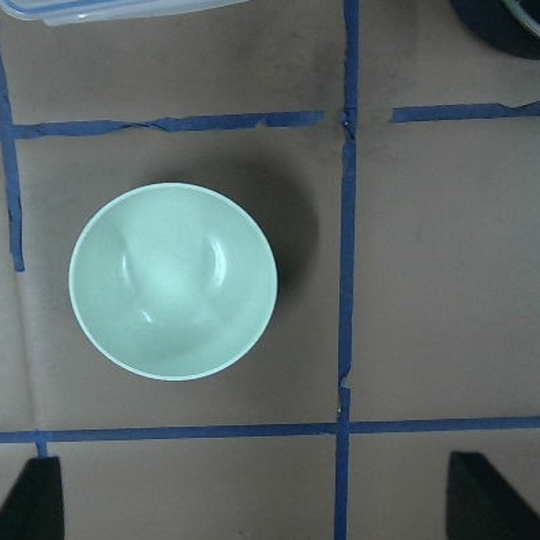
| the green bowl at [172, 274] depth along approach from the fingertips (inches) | 11.7 |
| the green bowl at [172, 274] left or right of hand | left |
